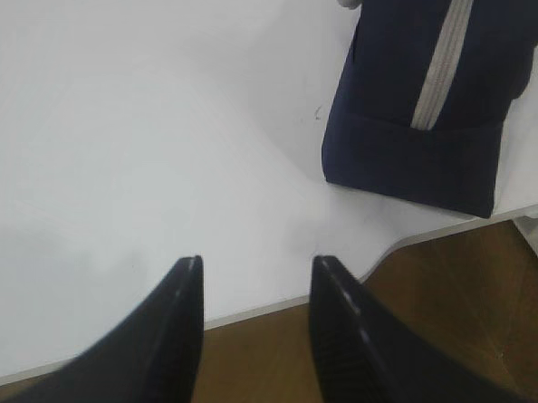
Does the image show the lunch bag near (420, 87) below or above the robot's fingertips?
above

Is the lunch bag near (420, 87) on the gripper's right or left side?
right

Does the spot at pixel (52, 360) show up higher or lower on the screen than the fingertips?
lower

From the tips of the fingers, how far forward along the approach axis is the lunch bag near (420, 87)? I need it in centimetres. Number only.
18.1

